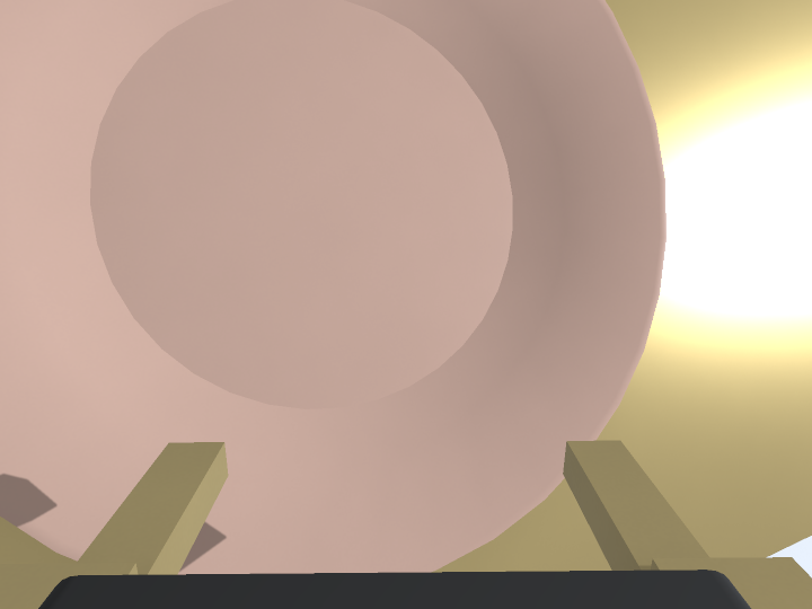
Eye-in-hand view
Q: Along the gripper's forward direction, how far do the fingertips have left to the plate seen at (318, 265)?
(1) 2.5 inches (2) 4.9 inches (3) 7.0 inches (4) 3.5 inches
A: 1
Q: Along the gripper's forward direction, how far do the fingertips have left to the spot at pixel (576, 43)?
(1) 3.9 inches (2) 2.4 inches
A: 1
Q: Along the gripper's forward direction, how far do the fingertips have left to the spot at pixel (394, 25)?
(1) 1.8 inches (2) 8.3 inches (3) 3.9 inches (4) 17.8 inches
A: 3
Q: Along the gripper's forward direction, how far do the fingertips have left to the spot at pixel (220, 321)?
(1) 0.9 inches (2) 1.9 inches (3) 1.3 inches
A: 2
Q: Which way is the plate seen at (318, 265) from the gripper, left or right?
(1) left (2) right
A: 1
